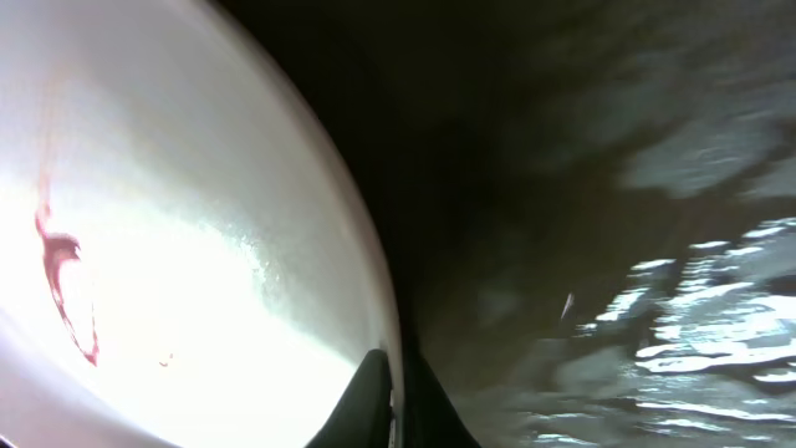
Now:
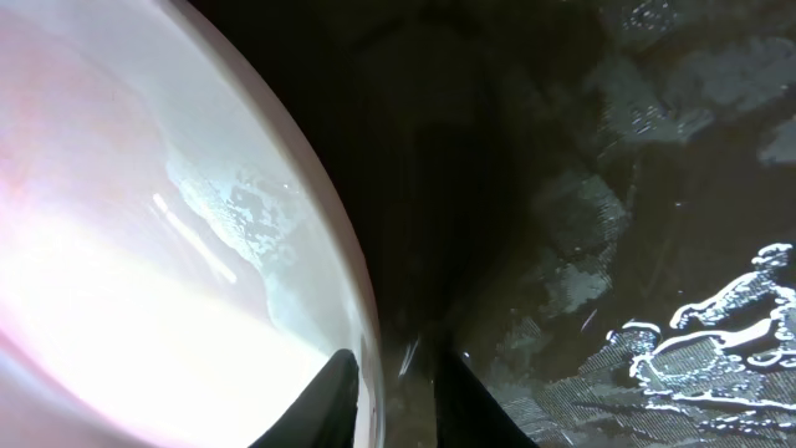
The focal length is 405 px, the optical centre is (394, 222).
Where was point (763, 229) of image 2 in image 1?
[646, 244]
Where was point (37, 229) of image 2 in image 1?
[28, 257]
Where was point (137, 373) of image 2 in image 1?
[125, 386]
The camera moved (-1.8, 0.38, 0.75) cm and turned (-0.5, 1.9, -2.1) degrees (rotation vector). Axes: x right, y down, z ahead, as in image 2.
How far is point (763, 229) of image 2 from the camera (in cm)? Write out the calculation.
Same point in image 1: (646, 244)
Lens distortion: small
With the camera's turn undone = (646, 244) rotated by (0.5, -1.9, 2.1) degrees = (627, 249)
Parallax in x = 627 - 763 = -136 px
Pixels from centre = 627 - 394 = 233 px
Depth = (focal length * move right - pixels from centre * move ahead) / parallax = (405 * (-1.8) - 233 * 0.75) / (-136) = (-729 - 174.75) / (-136) = -903.75 / (-136) = 6.6 cm
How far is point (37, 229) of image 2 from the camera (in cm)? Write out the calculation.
Same point in image 1: (28, 257)
Lens distortion: small
With the camera's turn undone = (28, 257) rotated by (0.5, -1.9, 2.1) degrees = (2, 240)
Parallax in x = 2 - 37 = -35 px
Pixels from centre = 2 - 394 = -392 px
Depth = (focal length * move right - pixels from centre * move ahead) / parallax = (405 * (-1.8) - (-392) * 0.75) / (-35) = (-729 - (-294)) / (-35) = -435 / (-35) = 12.4 cm
